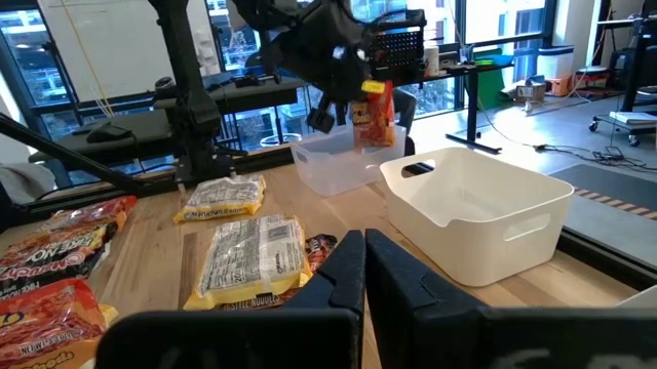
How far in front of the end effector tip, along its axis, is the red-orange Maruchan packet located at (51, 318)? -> About 0.116 m
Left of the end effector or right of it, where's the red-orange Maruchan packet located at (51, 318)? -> Left
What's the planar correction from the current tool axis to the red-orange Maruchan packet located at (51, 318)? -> Left 0.241 m / down 0.140 m
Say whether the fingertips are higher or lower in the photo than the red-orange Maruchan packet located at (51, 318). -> Higher
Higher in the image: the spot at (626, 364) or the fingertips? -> The fingertips
